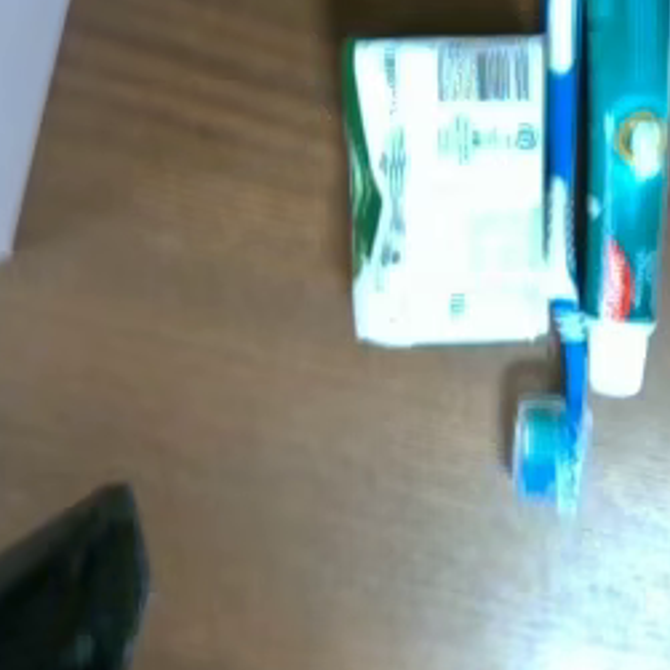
Measure the width of the green-and-white Dettol soap pack near (441, 94) from the image. Give it in centimeters. Reply in plain English.
I'd put it at 5.3 centimeters.
Longest side of the green-and-white Dettol soap pack near (441, 94) — how long, in centimeters? Reply in plain English.
8.5 centimeters, roughly.
Please report the distance between the lens and the green-and-white Dettol soap pack near (441, 94). Give it in centimeters. Reply in plain English.
That's 23.3 centimeters.
